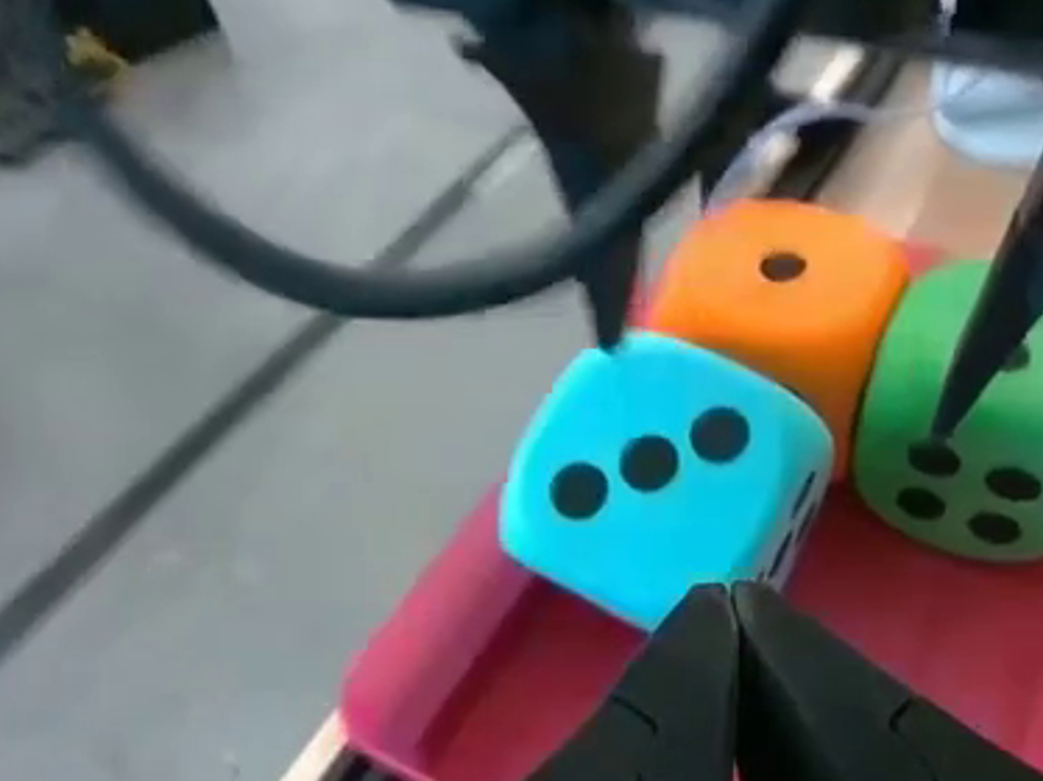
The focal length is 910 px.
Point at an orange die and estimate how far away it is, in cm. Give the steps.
Pixel: (782, 299)
Edges: (666, 263), (874, 358)
Size in the image = sqrt((874 - 666)^2 + (358 - 263)^2) = 229 px
Real size: about 8.3 cm
Depth = focal length * real size / size in the image = 910 * 8.3 / 229 = 33.0 cm
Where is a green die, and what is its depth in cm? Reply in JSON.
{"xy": [1008, 425], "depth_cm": 27.4}
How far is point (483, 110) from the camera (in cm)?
224.1
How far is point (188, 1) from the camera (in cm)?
258.0
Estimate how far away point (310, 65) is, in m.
2.481
